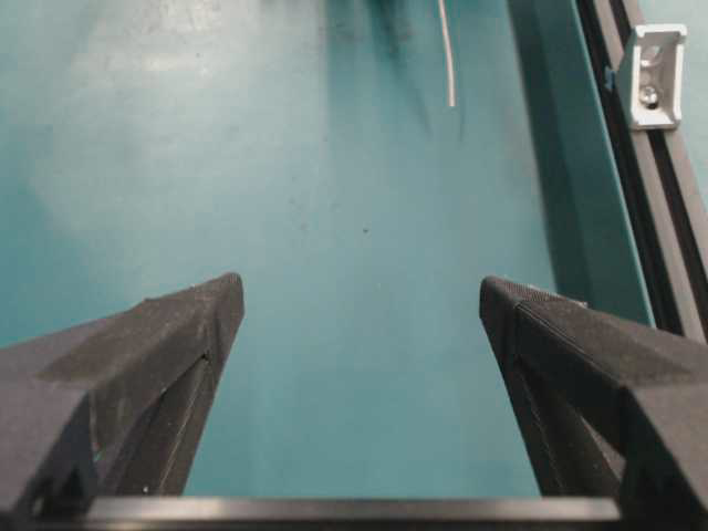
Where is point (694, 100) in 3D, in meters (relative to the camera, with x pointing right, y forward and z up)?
(0.162, 0.323, 0.074)

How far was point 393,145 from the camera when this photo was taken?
31.3 cm

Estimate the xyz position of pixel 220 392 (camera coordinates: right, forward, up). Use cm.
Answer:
(-4.4, 25.6, -4.8)

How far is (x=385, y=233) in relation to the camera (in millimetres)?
289

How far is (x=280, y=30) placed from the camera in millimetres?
355

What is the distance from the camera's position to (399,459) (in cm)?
24.1

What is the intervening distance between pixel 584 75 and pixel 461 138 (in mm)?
71

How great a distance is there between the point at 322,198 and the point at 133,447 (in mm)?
184

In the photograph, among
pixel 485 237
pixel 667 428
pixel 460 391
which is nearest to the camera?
pixel 667 428

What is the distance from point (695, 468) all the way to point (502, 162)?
23.3 centimetres

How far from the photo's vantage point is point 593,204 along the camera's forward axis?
29.3 cm

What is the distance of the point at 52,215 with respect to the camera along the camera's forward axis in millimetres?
300

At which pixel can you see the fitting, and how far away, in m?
[655, 76], 0.274 m

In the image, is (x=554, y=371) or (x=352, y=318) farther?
(x=352, y=318)

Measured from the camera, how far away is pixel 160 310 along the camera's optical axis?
128mm

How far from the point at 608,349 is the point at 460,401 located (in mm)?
148

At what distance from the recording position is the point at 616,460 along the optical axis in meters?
0.128

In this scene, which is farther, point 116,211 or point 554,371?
point 116,211
